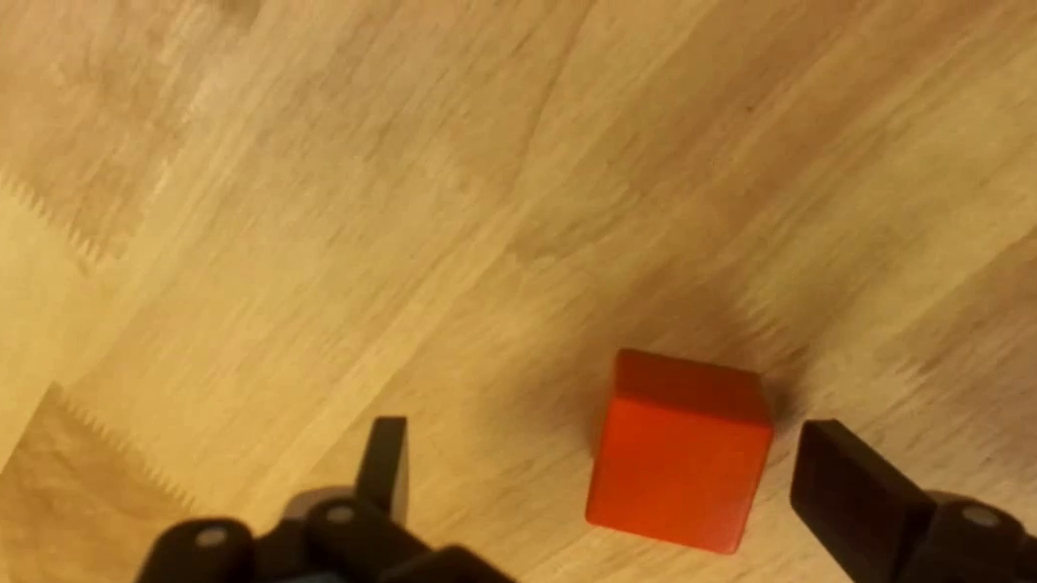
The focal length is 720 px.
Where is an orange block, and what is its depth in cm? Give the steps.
Location: (682, 464)
Endpoints: (663, 541), (702, 363)
Span in pixels = √((702 - 663)² + (541 - 363)²) = 182 px
Real span ≈ 4.2 cm
Distance from the camera = focal length × real span / span in pixels = 720 × 4.2 / 182 = 16.6 cm
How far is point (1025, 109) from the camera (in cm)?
13.8
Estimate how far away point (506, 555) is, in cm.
20.6
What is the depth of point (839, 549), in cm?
14.1
